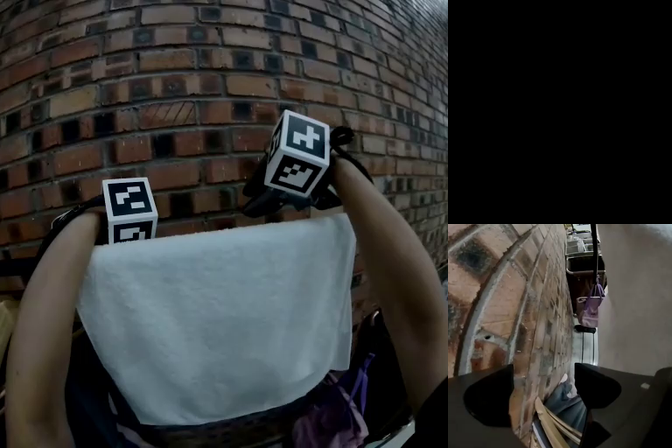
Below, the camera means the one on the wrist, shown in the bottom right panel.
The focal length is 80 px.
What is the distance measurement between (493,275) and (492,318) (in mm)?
54

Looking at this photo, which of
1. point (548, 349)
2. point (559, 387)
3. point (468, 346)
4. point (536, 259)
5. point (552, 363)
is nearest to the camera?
point (468, 346)

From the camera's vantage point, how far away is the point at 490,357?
0.247 ft

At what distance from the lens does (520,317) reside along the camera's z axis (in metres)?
0.124

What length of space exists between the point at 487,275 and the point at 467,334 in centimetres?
6.8

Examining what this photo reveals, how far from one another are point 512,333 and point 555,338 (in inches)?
9.78

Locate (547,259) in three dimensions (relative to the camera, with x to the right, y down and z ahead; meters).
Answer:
(-0.034, -0.267, 0.221)

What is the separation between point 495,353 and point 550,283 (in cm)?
27.5

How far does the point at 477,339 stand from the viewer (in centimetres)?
5.8

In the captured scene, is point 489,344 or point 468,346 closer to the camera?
point 468,346

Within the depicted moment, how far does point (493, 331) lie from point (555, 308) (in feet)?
0.934

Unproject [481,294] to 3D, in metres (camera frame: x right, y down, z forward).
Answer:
(-0.078, -0.041, 0.055)

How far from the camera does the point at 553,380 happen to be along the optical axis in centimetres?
36.7

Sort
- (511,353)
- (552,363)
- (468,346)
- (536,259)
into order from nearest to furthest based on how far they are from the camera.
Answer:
(468,346)
(511,353)
(536,259)
(552,363)

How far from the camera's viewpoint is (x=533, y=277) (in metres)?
0.148

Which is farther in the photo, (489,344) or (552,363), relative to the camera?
(552,363)

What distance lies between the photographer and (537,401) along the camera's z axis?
19.8cm

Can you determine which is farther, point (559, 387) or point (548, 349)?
point (559, 387)

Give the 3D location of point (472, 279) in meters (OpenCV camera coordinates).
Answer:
(-0.081, -0.053, 0.041)

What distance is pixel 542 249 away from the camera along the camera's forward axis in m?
0.177

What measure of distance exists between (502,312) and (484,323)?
0.098 feet

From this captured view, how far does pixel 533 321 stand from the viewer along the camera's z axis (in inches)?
6.57

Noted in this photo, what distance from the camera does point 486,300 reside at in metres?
0.062
